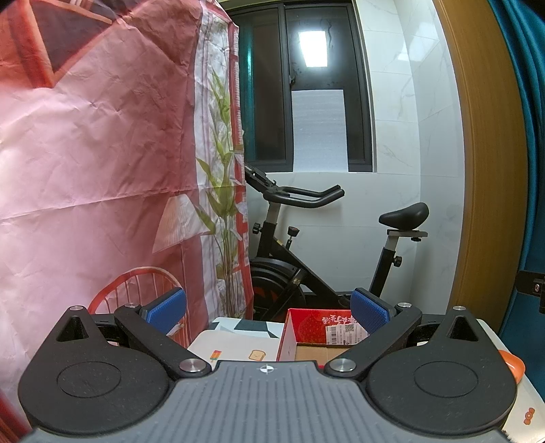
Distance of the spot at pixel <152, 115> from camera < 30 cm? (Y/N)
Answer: N
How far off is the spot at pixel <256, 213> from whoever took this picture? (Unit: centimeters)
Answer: 144.1 cm
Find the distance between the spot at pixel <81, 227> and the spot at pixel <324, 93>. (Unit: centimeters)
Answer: 153.2 cm
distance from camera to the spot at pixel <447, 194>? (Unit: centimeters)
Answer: 91.5 cm
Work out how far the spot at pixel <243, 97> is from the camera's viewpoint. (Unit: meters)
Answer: 1.581 m
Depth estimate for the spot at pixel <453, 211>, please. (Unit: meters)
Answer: 0.857 m
